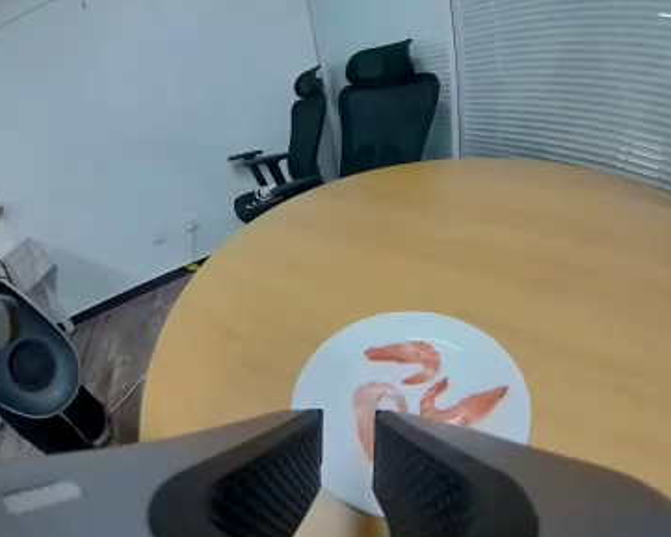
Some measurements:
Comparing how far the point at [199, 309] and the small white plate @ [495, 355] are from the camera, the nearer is the small white plate @ [495, 355].
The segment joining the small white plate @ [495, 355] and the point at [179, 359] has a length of 268mm.
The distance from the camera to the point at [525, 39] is 549mm.
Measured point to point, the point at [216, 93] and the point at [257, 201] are 751mm apart.
